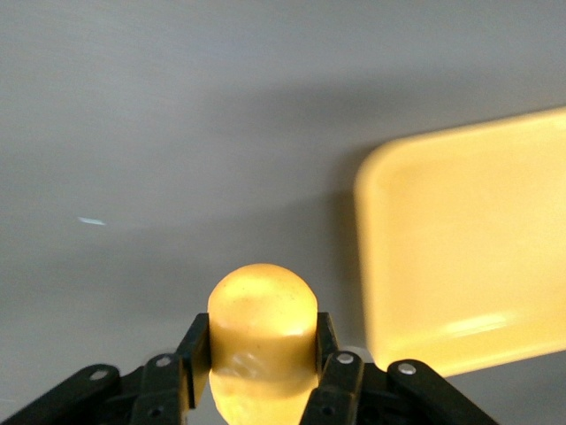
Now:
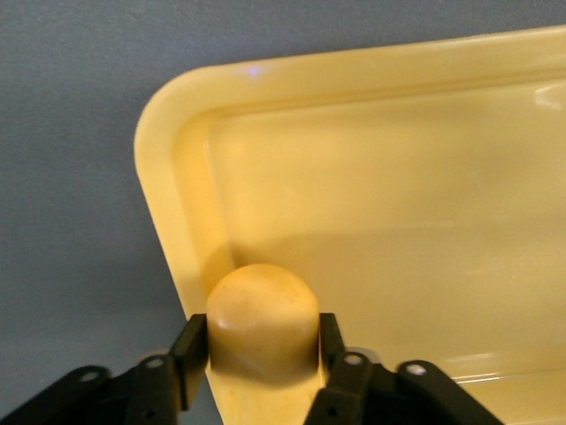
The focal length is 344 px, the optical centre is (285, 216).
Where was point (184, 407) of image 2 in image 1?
on the gripper
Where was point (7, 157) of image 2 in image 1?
[271, 196]
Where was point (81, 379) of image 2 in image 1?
on the gripper
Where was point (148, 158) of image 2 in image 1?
[371, 190]
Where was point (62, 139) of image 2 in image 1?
[304, 183]
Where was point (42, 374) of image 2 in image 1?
hidden
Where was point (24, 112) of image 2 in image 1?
[288, 170]
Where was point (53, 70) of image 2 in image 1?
[310, 147]
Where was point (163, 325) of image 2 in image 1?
[335, 297]
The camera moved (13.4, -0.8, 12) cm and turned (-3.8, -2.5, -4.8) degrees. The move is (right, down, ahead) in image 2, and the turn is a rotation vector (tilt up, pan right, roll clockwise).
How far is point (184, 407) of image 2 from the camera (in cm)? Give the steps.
In image 1: it moves with the camera, so can't triangulate
Depth by eye ~ 12.4 cm
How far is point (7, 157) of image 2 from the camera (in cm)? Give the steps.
In image 1: (271, 196)
Lens distortion: small
Without the rotation = (271, 196) rotated by (3.8, 2.5, 4.8) degrees = (289, 173)
Parallax in x = 289 - 7 = 282 px
Pixels from centre = 289 - 285 = 4 px
Depth = (focal length * move right - pixels from centre * move ahead) / parallax = (344 * 13.4 - 4 * 12) / 282 = (4609.6 - 48) / 282 = 4561.6 / 282 = 16.2 cm
